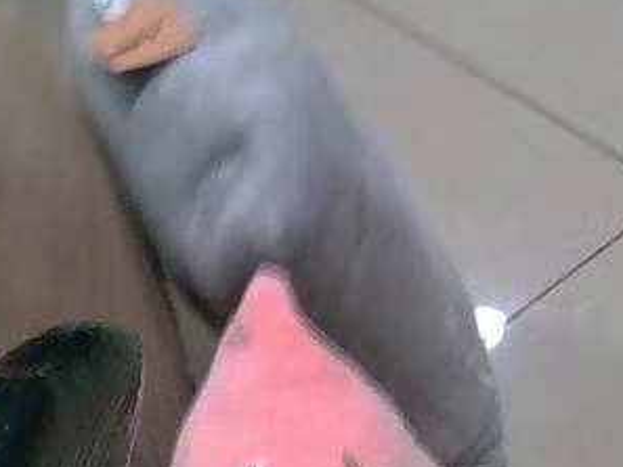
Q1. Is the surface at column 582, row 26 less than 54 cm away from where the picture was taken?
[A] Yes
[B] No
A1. [B] No

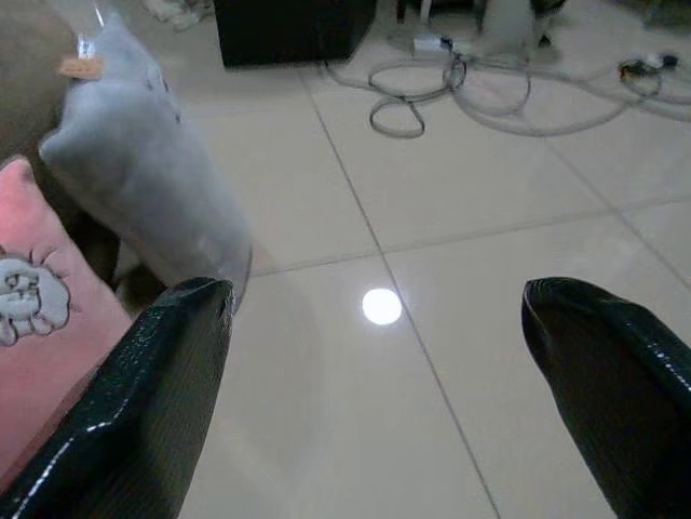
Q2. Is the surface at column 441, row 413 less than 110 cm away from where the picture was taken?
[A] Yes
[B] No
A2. [A] Yes

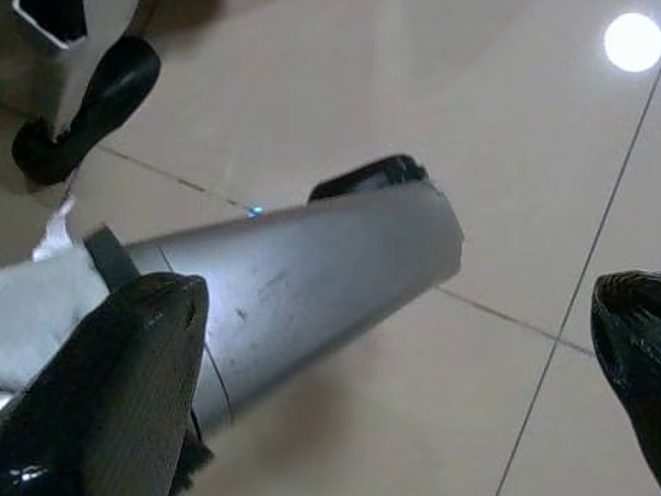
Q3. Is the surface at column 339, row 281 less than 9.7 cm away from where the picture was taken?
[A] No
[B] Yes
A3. [A] No

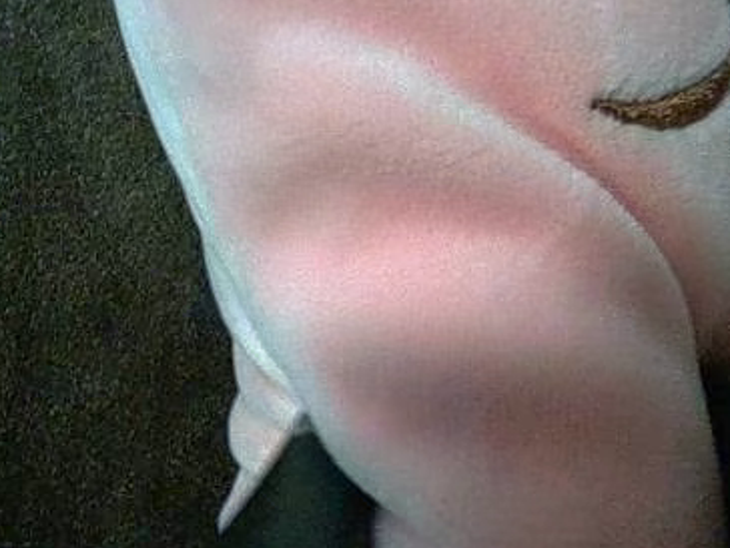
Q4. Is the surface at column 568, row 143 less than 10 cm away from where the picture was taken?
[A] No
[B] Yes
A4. [B] Yes

